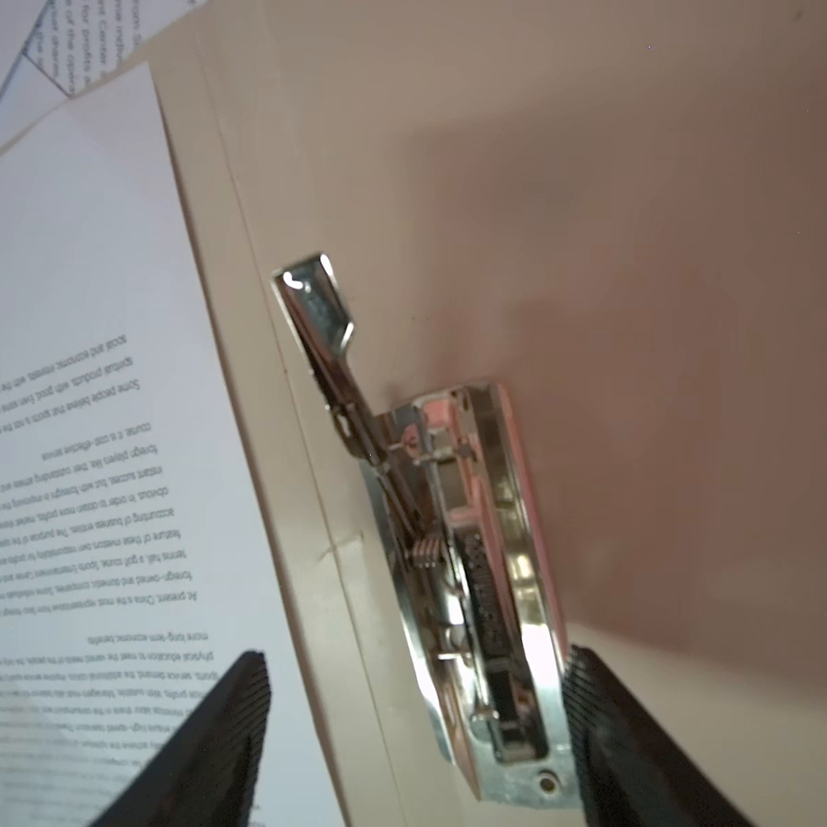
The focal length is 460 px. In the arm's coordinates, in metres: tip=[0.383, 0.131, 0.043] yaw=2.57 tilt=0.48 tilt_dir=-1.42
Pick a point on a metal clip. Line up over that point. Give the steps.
Metal clip: at (461, 545)
Spot straight below the gripper: (426, 638)
Offset right in the image ≈ 0.008 m
Offset up in the image ≈ 0.023 m
Image right, in the arm's axes = (cos(yaw), sin(yaw)) = (cos(2.57), sin(2.57)) = (-0.841, 0.541)
Image up, in the arm's axes = (-sin(yaw), cos(yaw)) = (-0.541, -0.841)
Move = offset right × image right + offset up × image up = 0.008 × (-0.841, 0.541) + 0.023 × (-0.541, -0.841) = (-0.019, -0.015) m
Target = tip + move = (0.383, 0.131) + (-0.019, -0.015) = (0.364, 0.116) m
Length of the move = √((-0.019)² + (-0.015)²) = 0.024 m
Lined up to begin with (within 0.02 m)? 0.024 ≥ 0.02, so no
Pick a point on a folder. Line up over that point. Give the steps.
Folder: at (777, 287)
Spot straight below the gripper: (426, 638)
Offset right in the image ≈ 0.067 m
Offset up in the image ≈ 0.073 m
Image right, in the arm's axes = (cos(yaw), sin(yaw)) = (cos(2.57), sin(2.57)) = (-0.841, 0.541)
Image up, in the arm's axes = (-sin(yaw), cos(yaw)) = (-0.541, -0.841)
Move = offset right × image right + offset up × image up = 0.067 × (-0.841, 0.541) + 0.073 × (-0.541, -0.841) = (-0.096, -0.025) m
Target = tip + move = (0.383, 0.131) + (-0.096, -0.025) = (0.287, 0.106) m
Length of the move = √((-0.096)² + (-0.025)²) = 0.099 m
Lined up to begin with (within 0.02 m)? 0.099 ≥ 0.02, so no
